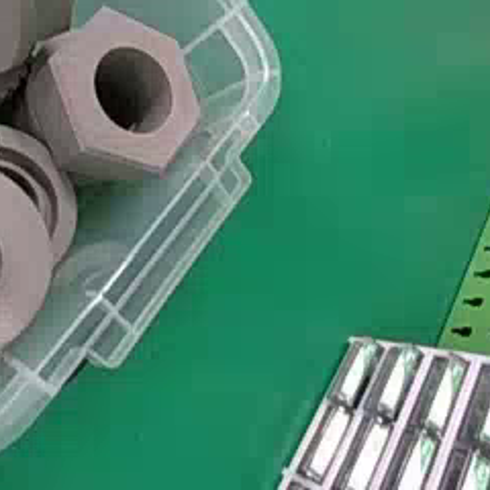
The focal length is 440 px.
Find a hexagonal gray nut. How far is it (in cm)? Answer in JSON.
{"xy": [80, 103], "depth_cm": 23.8}
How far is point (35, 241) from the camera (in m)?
0.218
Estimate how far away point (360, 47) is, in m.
0.541
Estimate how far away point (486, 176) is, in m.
0.689
